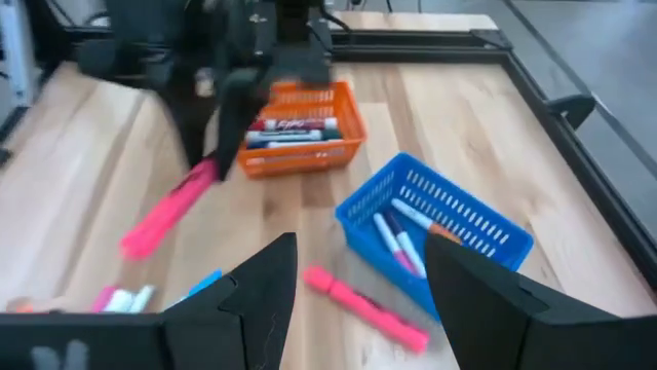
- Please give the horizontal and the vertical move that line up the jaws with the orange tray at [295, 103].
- 2.2 inches left, 0.2 inches up
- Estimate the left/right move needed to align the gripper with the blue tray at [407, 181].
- 2.9 inches right
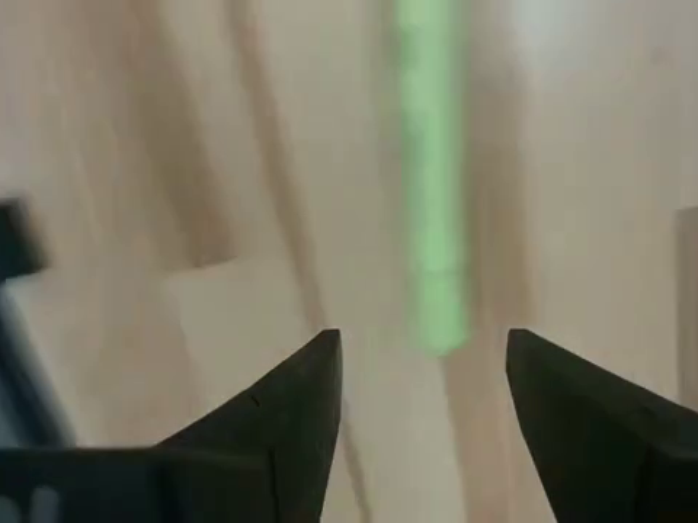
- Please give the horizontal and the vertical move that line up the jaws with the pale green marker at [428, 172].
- 0.2 inches right, 1.2 inches up
